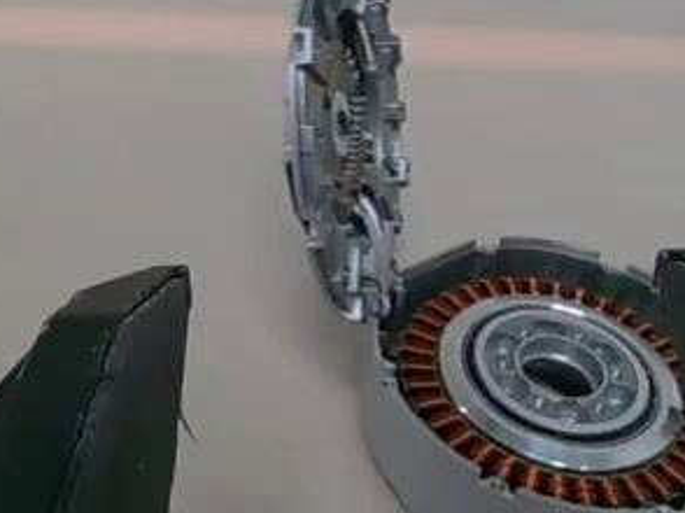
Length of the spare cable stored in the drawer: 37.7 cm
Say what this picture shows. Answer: It shows an opened motor-like device with a ring of copper windings and an upright metal cover on a pale surface, with a dark gripper finger at the lower left.
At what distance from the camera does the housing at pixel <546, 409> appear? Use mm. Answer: 165 millimetres
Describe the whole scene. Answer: A round grey casing sits at the lower right of a pale surface, with a ring of copper coils around a metal center inside it. A metal part with visible gear teeth stands upright at its edge, and a dark, pointed gripper finger reaches in from the lower left. A faint pinkish band runs across the top of the background.
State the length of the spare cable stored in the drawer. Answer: 37.7 cm
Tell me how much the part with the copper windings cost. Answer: The photo doesn't show its price, so I can't tell.
